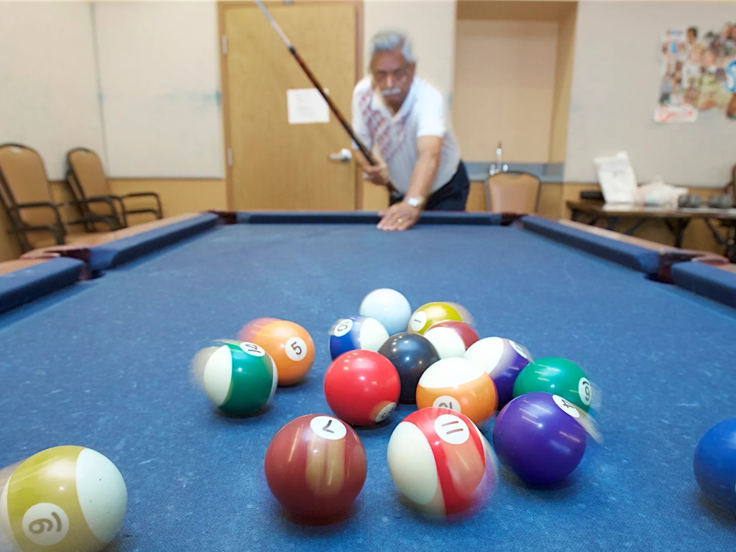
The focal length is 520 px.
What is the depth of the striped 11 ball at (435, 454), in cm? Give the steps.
Endpoints: (387, 461), (495, 461)
Actual size ≈ 11.0 cm
Size in pixels = 495 - 387 = 108 px
Distance = focal length · actual size / size in pixels = 520 · 11.0 / 108 = 53.0 cm
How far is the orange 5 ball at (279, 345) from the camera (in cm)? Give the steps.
Endpoints: (253, 319), (304, 379)
Actual size ≈ 12.6 cm
Size in pixels = √((304 - 253)² + (379 - 319)²) = 79 px
Distance = focal length · actual size / size in pixels = 520 · 12.6 / 79 = 82.9 cm
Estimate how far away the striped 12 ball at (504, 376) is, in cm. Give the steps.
Endpoints: (475, 342), (512, 398)
Actual size ≈ 10.1 cm
Size in pixels = √((512 - 475)² + (398 - 342)²) = 67 px
Distance = focal length · actual size / size in pixels = 520 · 10.1 / 67 = 78.4 cm
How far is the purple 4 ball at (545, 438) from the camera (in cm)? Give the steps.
Endpoints: (492, 436), (587, 436)
Actual size ≈ 10.3 cm
Size in pixels = 587 - 492 = 95 px
Distance = focal length · actual size / size in pixels = 520 · 10.3 / 95 = 56.4 cm
